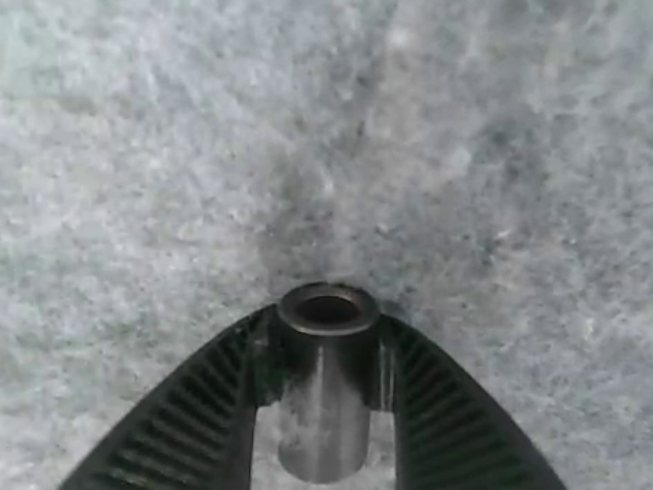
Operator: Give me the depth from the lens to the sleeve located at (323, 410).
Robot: 11.4 cm
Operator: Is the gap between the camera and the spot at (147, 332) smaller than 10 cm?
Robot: no
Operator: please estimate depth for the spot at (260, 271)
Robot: 12.3 cm
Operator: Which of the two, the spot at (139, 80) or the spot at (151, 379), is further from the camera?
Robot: the spot at (151, 379)
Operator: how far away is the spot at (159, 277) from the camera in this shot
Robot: 12.6 cm
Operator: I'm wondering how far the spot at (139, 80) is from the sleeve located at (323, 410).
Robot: 6.6 cm
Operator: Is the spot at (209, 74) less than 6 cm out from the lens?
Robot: no
